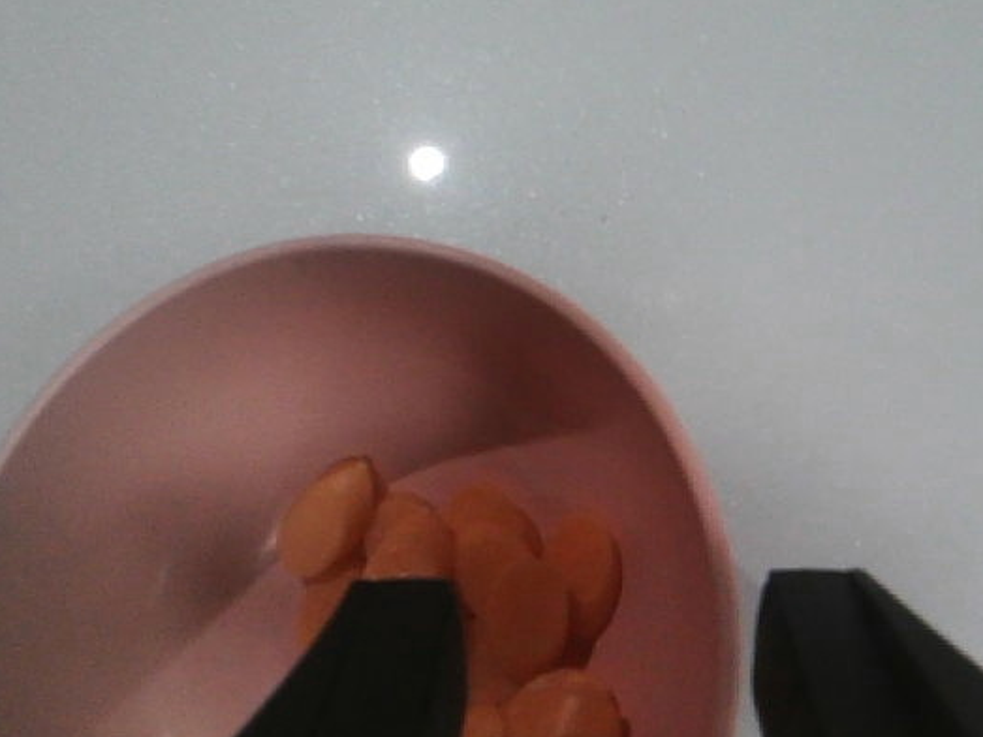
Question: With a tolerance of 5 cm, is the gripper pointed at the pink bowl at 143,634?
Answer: no

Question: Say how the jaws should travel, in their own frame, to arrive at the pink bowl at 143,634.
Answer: left: 9.6 cm, then down: 4.5 cm, then forward: 6.6 cm

